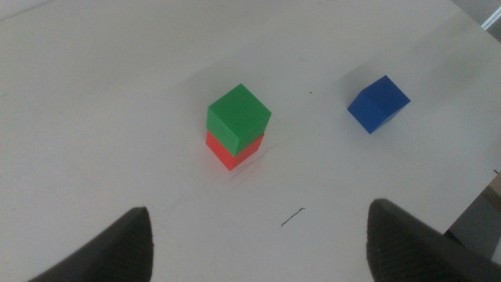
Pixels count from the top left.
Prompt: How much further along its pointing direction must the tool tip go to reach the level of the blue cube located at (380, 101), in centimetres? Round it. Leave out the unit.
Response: 36

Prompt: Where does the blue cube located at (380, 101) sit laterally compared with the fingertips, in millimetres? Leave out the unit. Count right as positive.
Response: 171

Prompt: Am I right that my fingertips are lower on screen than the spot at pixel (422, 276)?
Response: no

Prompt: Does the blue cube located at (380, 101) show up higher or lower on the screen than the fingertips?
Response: higher

